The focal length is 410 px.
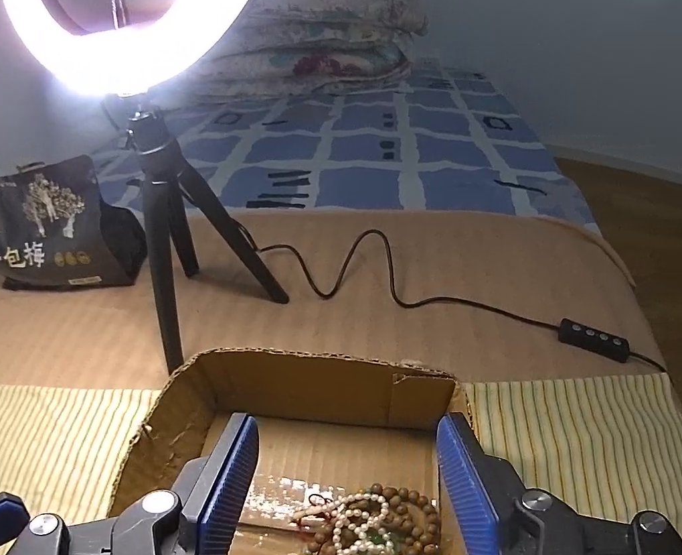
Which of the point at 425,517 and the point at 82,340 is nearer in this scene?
the point at 425,517

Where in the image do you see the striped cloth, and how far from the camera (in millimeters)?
[589, 440], 232 millimeters

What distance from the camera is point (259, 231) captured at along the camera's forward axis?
45.5cm

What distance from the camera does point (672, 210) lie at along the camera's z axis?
116.5 cm

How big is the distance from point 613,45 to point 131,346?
5.562ft

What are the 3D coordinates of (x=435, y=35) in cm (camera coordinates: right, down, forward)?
(32.0, -84.7, 123.3)

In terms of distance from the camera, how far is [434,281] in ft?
1.236

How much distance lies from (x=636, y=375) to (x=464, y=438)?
0.275 metres

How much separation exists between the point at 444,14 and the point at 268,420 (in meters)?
1.415

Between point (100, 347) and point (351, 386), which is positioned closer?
point (351, 386)

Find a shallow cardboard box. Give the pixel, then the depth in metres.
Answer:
(303, 382), 0.240 metres

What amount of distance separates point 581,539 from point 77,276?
0.470 metres

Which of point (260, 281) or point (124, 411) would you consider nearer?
point (124, 411)

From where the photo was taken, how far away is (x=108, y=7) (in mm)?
182

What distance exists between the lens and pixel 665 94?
114.1 centimetres

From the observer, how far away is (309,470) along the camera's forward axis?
233mm

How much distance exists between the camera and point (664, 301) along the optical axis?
81.9 centimetres

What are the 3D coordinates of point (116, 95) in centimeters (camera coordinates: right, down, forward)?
(-15.0, -12.5, 22.9)

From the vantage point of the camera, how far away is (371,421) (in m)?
0.252
